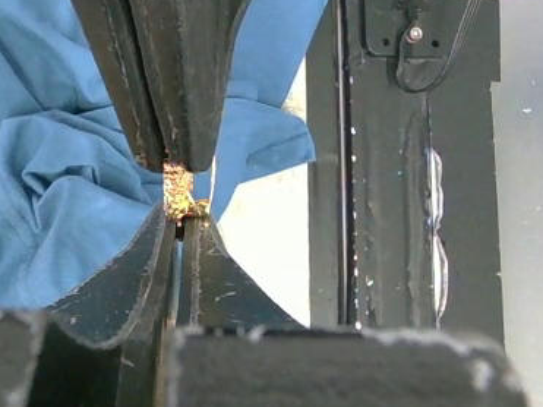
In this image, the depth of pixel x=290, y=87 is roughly 41.2 centimetres.
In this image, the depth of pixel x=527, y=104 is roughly 46.3 centimetres.
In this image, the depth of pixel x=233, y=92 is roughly 35.4 centimetres.
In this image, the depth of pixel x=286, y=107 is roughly 41.7 centimetres.
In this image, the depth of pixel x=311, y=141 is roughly 40.6 centimetres.
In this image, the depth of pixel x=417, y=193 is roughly 44.2 centimetres.
